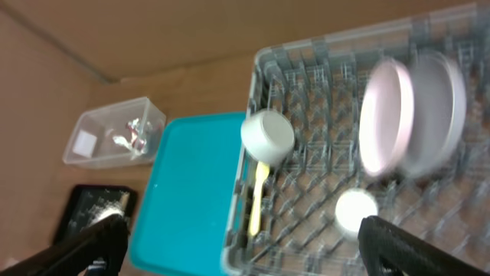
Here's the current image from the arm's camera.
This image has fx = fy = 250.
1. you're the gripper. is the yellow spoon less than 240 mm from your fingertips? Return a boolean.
false
